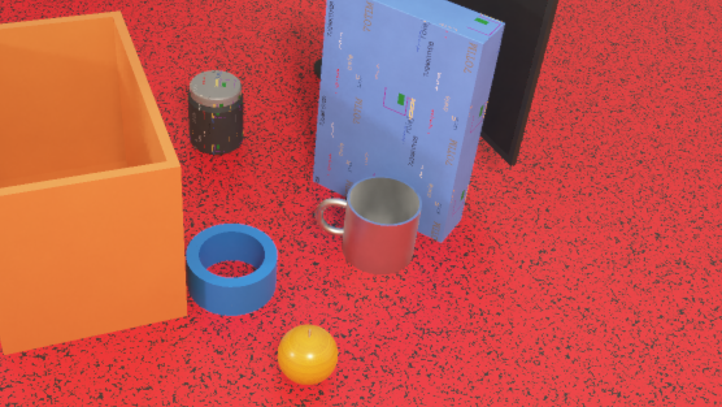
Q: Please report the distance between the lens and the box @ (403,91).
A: Approximately 3.7 ft
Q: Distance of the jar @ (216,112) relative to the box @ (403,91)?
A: Approximately 0.9 ft
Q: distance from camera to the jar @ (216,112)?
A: Approximately 4.1 ft
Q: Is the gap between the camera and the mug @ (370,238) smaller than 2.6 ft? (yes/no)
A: No
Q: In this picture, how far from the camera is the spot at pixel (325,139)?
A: Approximately 4.1 ft
